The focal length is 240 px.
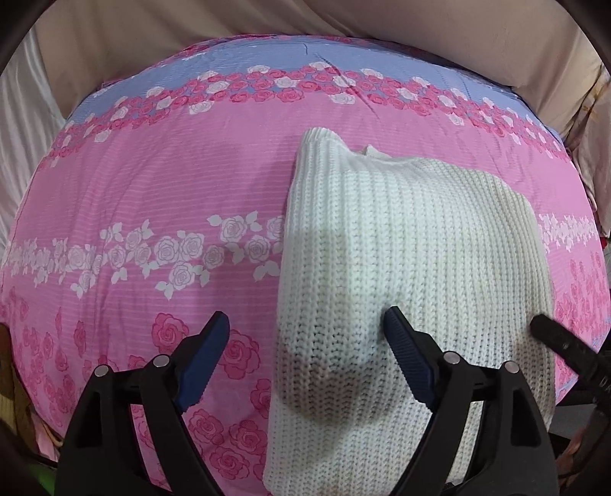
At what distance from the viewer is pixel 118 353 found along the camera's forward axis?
14.3 cm

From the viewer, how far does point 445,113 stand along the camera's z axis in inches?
11.20

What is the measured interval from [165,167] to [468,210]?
0.290 m

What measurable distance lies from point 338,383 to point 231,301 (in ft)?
0.340

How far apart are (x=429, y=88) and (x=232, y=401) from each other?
0.526 metres

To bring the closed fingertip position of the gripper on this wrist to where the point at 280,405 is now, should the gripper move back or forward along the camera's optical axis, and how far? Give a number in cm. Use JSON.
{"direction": "back", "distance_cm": 2.3}

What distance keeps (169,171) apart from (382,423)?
11.29 inches

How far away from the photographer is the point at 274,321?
6.62 inches

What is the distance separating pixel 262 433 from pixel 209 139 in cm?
29.4

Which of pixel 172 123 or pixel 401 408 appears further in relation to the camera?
pixel 172 123

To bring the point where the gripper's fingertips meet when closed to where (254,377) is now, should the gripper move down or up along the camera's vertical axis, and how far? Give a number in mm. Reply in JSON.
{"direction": "down", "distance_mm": 61}

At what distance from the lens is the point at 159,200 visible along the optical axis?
0.201 metres

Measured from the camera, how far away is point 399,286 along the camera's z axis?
11.5cm

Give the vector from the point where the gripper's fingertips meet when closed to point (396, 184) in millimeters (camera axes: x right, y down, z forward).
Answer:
(56, -73, 0)

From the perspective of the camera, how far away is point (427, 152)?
243 millimetres

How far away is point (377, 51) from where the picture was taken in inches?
14.25

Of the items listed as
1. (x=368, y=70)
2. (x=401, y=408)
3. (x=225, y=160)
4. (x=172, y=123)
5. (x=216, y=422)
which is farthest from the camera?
(x=368, y=70)

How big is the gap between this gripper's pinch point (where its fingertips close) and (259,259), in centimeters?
7.0

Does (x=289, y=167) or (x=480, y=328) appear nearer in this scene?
(x=480, y=328)

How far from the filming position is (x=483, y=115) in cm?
30.3

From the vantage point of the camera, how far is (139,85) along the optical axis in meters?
0.300

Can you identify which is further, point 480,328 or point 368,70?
point 368,70

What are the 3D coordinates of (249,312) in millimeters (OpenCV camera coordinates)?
(-42, 49, 170)

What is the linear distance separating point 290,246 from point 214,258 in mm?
88

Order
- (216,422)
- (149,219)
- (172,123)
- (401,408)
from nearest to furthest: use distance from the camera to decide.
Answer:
(401,408) < (216,422) < (149,219) < (172,123)

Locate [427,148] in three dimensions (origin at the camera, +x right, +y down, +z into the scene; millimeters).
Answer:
(154, -123, 246)

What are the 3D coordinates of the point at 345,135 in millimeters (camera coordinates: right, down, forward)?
(47, -128, 243)
